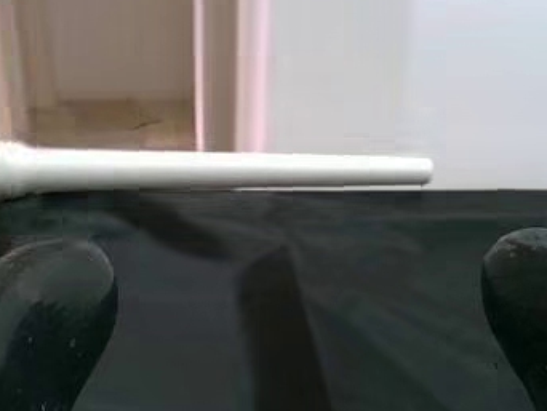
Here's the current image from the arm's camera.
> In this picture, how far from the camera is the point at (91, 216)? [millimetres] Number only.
533
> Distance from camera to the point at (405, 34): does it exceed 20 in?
Yes.
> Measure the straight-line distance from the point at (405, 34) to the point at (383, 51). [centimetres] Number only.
3
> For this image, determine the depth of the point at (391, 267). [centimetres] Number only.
48
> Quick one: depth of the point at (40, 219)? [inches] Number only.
20
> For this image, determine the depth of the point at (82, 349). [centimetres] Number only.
8
